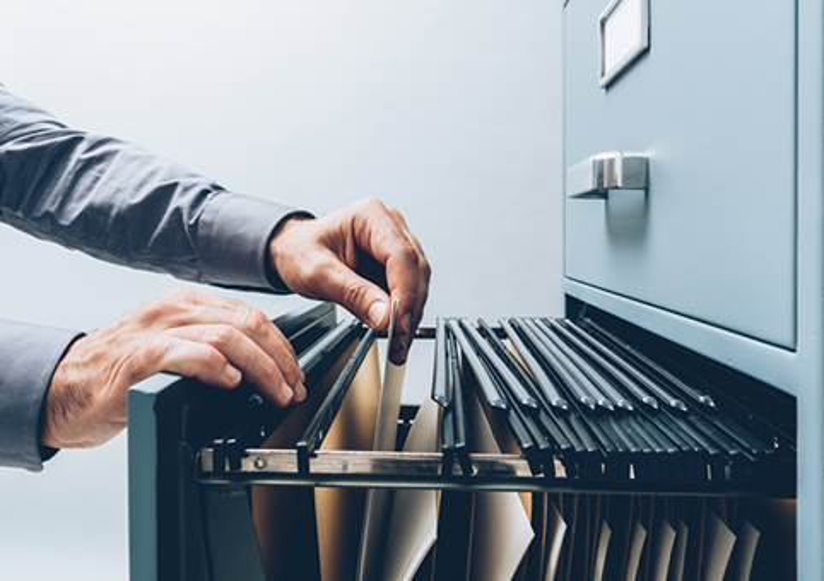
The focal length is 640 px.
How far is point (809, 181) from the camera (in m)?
0.424
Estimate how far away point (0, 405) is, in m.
0.586
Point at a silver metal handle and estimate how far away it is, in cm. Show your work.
Location: (607, 175)
Endpoints: (566, 185), (648, 164)
Apparent size = sqrt((648 - 566)^2 + (185 - 164)^2) = 85 px
Actual size ≈ 8.5 cm
Distance = focal length * actual size / apparent size = 640 * 8.5 / 85 = 64.0 cm
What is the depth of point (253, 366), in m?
0.536
